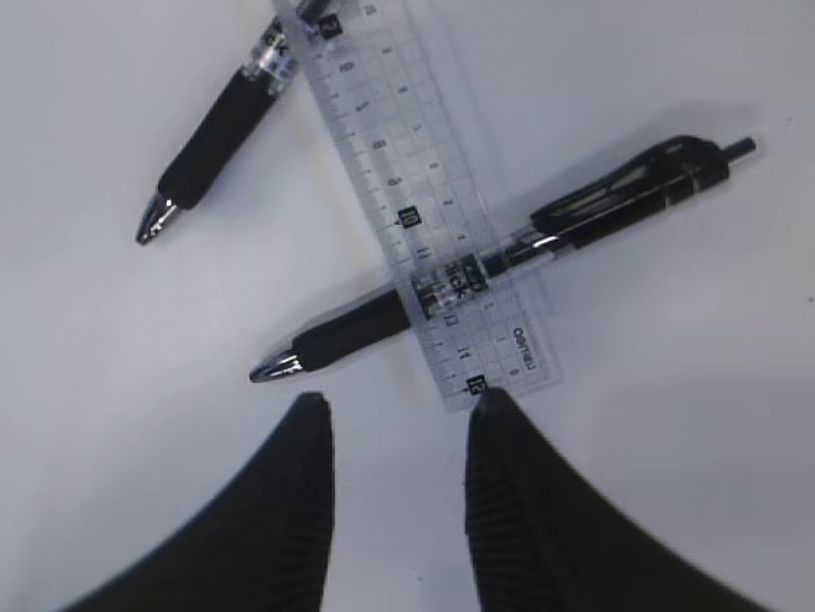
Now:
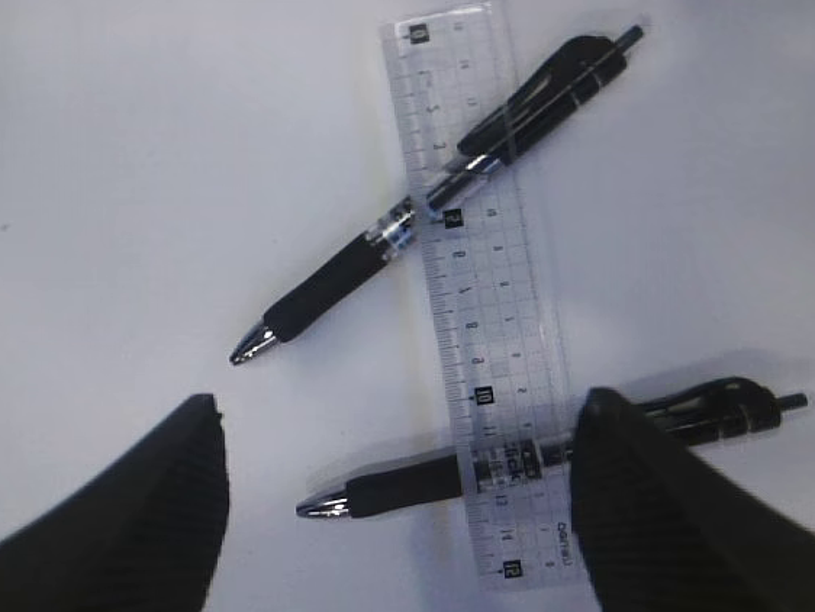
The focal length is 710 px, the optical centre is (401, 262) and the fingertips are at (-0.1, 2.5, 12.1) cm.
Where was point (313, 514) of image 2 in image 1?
[270, 376]
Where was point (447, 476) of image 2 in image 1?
[392, 311]
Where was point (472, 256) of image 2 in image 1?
[361, 66]
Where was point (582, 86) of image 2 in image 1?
out of view
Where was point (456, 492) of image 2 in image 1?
[404, 324]
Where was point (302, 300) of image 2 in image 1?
[192, 159]
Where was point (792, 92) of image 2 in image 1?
out of view
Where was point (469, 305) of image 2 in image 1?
[370, 123]
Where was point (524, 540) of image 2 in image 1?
[483, 354]
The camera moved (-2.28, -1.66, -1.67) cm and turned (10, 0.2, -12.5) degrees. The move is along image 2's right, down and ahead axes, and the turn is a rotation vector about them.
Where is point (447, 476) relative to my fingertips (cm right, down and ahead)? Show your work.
Same point in image 1: (392, 311)
Lens distortion: small
Corrected for the turn = (392, 311) rotated by (-10, -0.2, 12.5) degrees = (365, 434)
Disparity in x = 365 - 447 = -82 px
Pixels from centre = 365 - 401 = -36 px
Depth = (focal length · move right - pixels from centre · move ahead) / disparity = (710 · (-2.28) - (-36) · (-1.67)) / (-82) = (-1618.8 - 60.12) / (-82) = -1678.92 / (-82) = 20.5 cm
Right of the camera = (x - centre x) · depth / focal length = (447 - 401) · 20.5 / 710 = 1.3 cm
Down from the camera = (y - centre y) · depth / focal length = (476 - 262) · 20.5 / 710 = 6.2 cm
Offset = (right, down, depth) - fingertips = (1.3, 6.2, 20.5) - (-0.1, 2.5, 12.1) = (1.4, 3.7, 8.4) cm
Is that point where the fingertips would close? no
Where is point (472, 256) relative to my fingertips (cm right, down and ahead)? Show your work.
Same point in image 1: (361, 66)
Lens distortion: small
Corrected for the turn = (361, 66) rotated by (-10, -0.2, 12.5) degrees = (389, 189)
Disparity in x = 389 - 472 = -83 px
Pixels from centre = 389 - 401 = -12 px
Depth = (focal length · move right - pixels from centre · move ahead) / disparity = (710 · (-2.28) - (-12) · (-1.67)) / (-83) = (-1618.8 - 20.04) / (-83) = -1638.84 / (-83) = 19.7 cm
Right of the camera = (x - centre x) · depth / focal length = (472 - 401) · 19.7 / 710 = 2.0 cm
Down from the camera = (y - centre y) · depth / focal length = (256 - 262) · 19.7 / 710 = -0.2 cm
Offset = (right, down, depth) - fingertips = (2.0, -0.2, 19.7) - (-0.1, 2.5, 12.1) = (2.1, -2.7, 7.6) cm
Is that point where the fingertips would close? no
